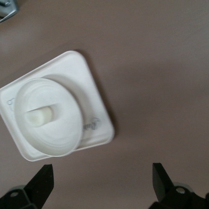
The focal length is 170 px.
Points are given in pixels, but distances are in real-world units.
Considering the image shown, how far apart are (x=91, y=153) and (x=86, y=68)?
20.8 cm

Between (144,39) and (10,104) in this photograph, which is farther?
(10,104)

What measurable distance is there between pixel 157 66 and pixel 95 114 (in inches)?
6.71

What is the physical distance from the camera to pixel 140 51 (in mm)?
315

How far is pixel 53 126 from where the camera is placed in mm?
439

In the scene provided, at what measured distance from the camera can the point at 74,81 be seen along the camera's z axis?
382mm

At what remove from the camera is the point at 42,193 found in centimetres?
12.8

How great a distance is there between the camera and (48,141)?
459mm

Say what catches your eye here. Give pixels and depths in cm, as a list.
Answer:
- bun (39, 116): 41.7 cm

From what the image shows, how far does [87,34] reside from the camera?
0.345m

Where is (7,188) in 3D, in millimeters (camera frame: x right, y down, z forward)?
(-334, 288, 592)

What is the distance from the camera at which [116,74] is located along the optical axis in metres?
0.344

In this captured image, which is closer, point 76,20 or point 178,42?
point 178,42

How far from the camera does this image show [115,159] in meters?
0.400

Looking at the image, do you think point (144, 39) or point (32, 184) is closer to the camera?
point (32, 184)

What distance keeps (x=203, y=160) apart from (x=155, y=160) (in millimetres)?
96

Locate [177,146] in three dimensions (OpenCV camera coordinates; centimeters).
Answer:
(14.9, 8.5, 33.6)

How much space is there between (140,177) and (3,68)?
0.444 meters
